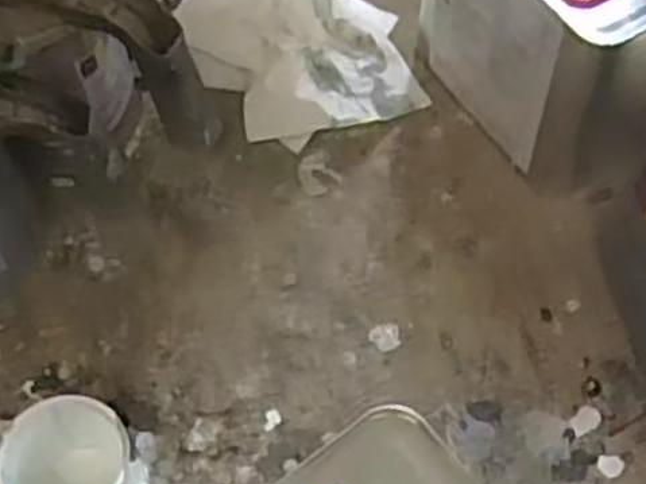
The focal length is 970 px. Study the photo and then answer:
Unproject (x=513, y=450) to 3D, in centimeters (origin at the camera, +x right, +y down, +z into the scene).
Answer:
(11.6, 12.8, 58.3)

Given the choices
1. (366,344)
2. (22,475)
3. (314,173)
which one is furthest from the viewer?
(314,173)

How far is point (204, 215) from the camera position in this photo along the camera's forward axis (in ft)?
2.20

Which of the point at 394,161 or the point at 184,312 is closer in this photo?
the point at 184,312

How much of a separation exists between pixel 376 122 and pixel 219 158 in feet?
0.38

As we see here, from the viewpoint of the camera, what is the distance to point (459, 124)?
2.324ft

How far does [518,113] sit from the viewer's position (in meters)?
0.65

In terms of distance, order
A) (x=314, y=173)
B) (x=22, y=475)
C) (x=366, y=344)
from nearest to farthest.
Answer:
(x=22, y=475) < (x=366, y=344) < (x=314, y=173)

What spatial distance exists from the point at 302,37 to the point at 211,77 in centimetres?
7.4

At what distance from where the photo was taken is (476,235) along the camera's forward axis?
2.163 ft

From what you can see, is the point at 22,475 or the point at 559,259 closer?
the point at 22,475

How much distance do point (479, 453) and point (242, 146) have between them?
0.912 feet

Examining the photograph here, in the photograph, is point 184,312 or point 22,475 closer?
point 22,475

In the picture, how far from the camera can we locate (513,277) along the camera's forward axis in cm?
64.3

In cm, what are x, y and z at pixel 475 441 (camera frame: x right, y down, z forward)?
(9.3, 12.2, 58.7)

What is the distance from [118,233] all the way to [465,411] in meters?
0.26

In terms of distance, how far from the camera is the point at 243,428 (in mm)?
595

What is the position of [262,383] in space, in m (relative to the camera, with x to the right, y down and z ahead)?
(-0.038, 0.089, 0.610)

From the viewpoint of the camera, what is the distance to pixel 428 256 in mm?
650

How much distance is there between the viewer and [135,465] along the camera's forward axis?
58.2 cm

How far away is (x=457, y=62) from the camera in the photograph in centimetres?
69.5

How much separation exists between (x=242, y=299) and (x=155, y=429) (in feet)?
0.33

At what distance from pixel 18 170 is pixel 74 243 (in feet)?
0.21
